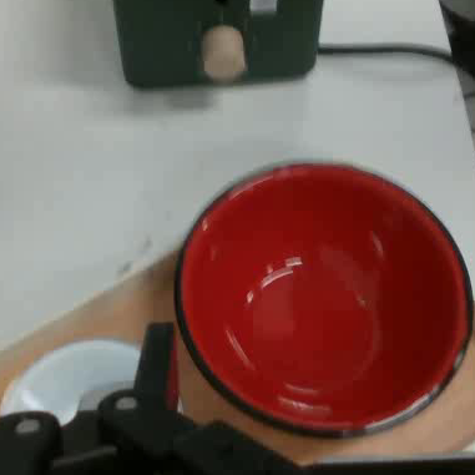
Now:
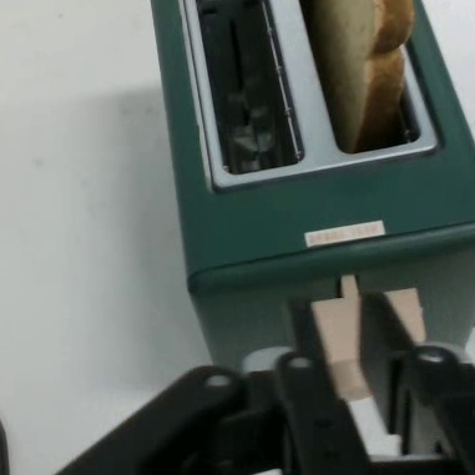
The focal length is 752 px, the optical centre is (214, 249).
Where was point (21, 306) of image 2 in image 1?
out of view
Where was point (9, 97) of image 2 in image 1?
out of view
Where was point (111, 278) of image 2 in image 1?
[44, 5]
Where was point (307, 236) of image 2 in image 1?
out of view
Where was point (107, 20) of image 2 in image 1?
out of view
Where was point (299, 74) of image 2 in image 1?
out of view
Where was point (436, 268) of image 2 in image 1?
out of view
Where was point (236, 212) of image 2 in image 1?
out of view
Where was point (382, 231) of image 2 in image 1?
out of view
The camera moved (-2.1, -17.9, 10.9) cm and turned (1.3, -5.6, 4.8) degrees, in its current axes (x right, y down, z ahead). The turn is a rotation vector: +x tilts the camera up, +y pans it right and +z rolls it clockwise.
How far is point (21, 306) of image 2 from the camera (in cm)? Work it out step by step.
Same point in image 1: out of view, so can't triangulate
Depth by eye ≈ 47.2 cm
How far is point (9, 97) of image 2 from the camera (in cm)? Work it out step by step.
Same point in image 1: out of view, so can't triangulate
Depth by eye ≈ 55.8 cm
